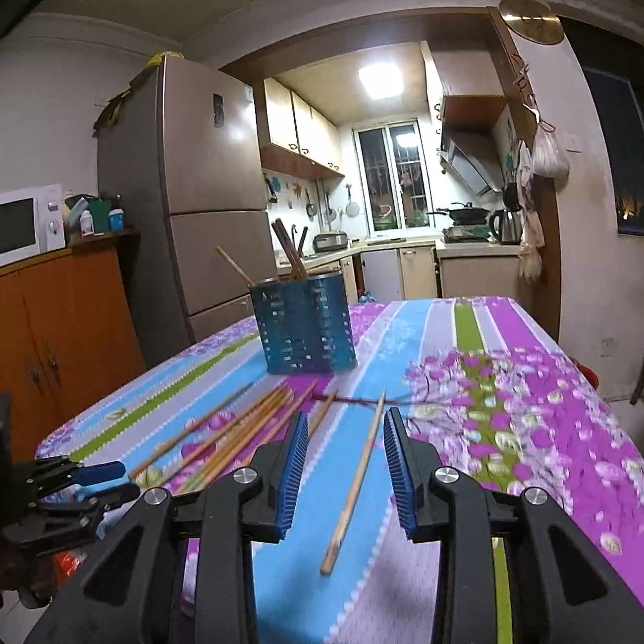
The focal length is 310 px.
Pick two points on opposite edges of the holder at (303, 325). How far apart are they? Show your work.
Actual size ≈ 13.9 cm
Edges: (259, 333), (350, 320)
Size in the image = √((350 − 259)² + (333 − 320)²) = 92 px
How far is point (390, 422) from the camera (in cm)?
11.5
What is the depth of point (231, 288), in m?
1.10
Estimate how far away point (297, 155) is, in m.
2.12
